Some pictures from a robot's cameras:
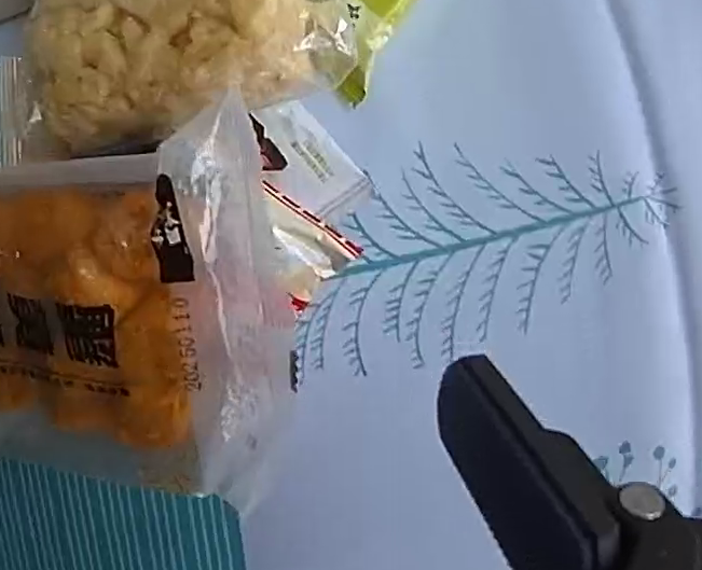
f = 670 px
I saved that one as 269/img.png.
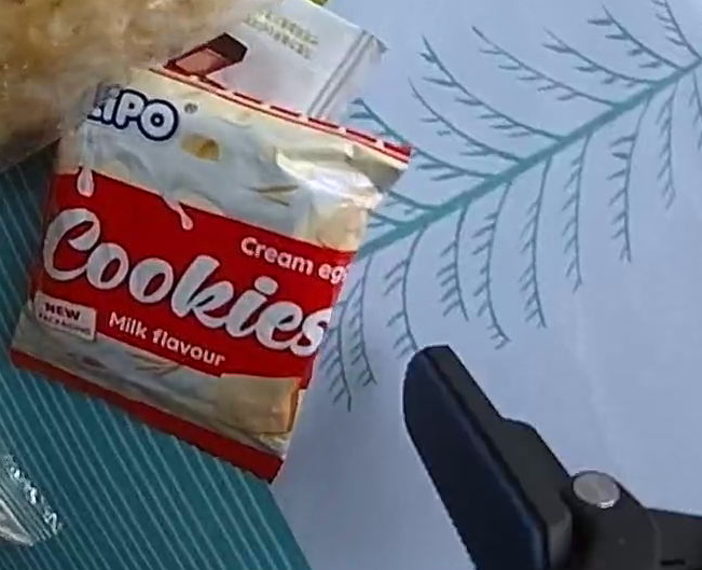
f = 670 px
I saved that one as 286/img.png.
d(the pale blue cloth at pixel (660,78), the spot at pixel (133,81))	4.2in
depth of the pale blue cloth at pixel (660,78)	4.9in
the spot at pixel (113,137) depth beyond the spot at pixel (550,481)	0.9in
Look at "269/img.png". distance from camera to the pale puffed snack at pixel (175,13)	6.1in
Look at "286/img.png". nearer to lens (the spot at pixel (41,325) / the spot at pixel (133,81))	the spot at pixel (133,81)
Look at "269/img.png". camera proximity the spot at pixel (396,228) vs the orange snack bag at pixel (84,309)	the orange snack bag at pixel (84,309)
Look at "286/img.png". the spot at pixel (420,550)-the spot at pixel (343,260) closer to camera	the spot at pixel (343,260)
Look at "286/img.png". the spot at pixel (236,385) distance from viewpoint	5.2in
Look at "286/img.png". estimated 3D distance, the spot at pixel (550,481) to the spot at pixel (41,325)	4.1in
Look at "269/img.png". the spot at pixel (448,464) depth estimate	7.7in
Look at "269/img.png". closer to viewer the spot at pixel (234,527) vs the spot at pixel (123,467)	the spot at pixel (123,467)
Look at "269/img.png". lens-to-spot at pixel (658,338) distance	7.3in
